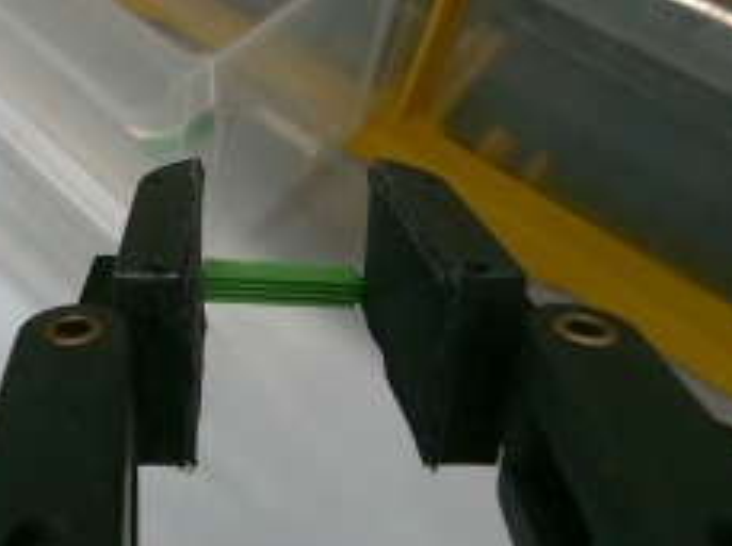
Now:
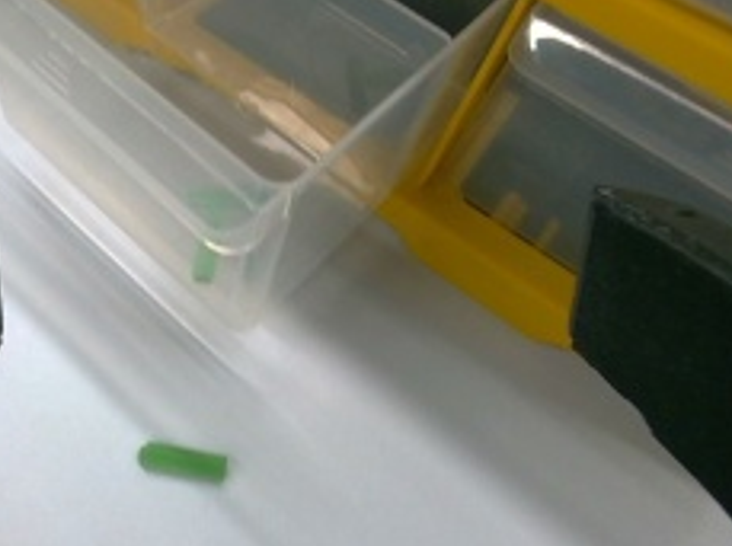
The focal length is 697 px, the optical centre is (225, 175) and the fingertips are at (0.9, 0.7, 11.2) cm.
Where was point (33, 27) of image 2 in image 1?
out of view
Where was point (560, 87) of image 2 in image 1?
out of view
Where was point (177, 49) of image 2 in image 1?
out of view
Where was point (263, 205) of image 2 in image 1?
[183, 77]
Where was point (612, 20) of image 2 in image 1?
out of view
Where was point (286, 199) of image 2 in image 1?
[208, 72]
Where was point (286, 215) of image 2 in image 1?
[213, 94]
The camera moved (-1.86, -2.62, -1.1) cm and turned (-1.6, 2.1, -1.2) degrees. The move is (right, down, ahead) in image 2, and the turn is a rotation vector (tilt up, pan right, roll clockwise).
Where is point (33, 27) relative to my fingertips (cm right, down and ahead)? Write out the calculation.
In image 1: out of view, so can't triangulate
Depth by eye ≈ 15.5 cm
Right of the camera = (x - centre x) · depth / focal length = (33 - 225) · 15.5 / 697 = -4.3 cm
Down from the camera = (y - centre y) · depth / focal length = (27 - 175) · 15.5 / 697 = -3.3 cm
From the fingertips = (right, down, depth) - fingertips = (-4.3, -3.3, 15.5) - (0.9, 0.7, 11.2) = (-5.2, -4.0, 4.3) cm
If I closed now, would that point be between the fingertips? no
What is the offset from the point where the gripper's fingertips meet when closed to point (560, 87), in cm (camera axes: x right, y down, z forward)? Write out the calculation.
In image 1: out of view, so can't triangulate
Depth by eye ≈ 17.0 cm
Right of the camera = (x - centre x) · depth / focal length = (560 - 225) · 17.0 / 697 = 8.2 cm
Down from the camera = (y - centre y) · depth / focal length = (87 - 175) · 17.0 / 697 = -2.1 cm
From the fingertips = (right, down, depth) - fingertips = (8.2, -2.1, 17.0) - (0.9, 0.7, 11.2) = (7.3, -2.8, 5.8) cm
If I closed now, would that point be between the fingertips? no
